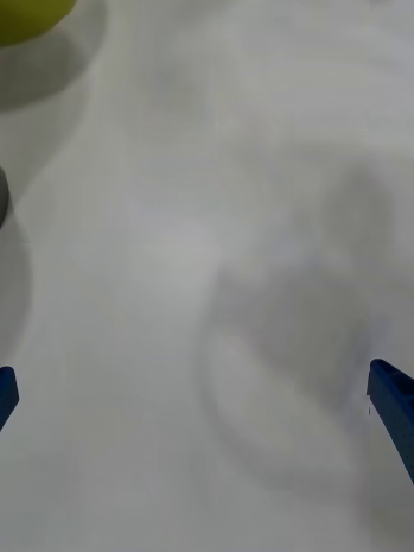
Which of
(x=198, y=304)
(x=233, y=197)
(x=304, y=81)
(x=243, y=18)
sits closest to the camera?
(x=198, y=304)

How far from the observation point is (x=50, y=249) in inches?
16.51

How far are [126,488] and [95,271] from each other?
175 millimetres

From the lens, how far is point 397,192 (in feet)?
1.353

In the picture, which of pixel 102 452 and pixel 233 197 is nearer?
pixel 102 452

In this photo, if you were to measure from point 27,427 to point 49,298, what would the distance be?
4.16 inches

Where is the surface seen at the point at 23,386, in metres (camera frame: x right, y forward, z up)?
(-0.150, 0.383, -0.090)

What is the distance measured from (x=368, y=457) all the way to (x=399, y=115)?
305 mm

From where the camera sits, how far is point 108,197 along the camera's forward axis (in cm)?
43.2

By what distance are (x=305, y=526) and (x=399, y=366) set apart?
135 millimetres

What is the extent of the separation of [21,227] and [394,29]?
0.428 metres

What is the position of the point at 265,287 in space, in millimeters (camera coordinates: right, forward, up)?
(49, 393, -9)

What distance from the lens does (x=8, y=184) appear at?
44.5cm

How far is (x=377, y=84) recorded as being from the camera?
0.451 m

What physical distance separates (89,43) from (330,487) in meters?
0.488

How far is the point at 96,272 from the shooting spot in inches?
16.11

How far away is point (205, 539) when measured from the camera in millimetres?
338

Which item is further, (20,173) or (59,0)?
(59,0)

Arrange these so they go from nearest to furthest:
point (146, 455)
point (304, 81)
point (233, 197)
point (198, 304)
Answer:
point (146, 455)
point (198, 304)
point (233, 197)
point (304, 81)

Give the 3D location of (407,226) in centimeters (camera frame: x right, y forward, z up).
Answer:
(17.3, 40.2, 4.3)

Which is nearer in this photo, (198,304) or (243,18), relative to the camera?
(198,304)

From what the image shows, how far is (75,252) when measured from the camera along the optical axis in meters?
0.417

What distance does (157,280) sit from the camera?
1.320ft
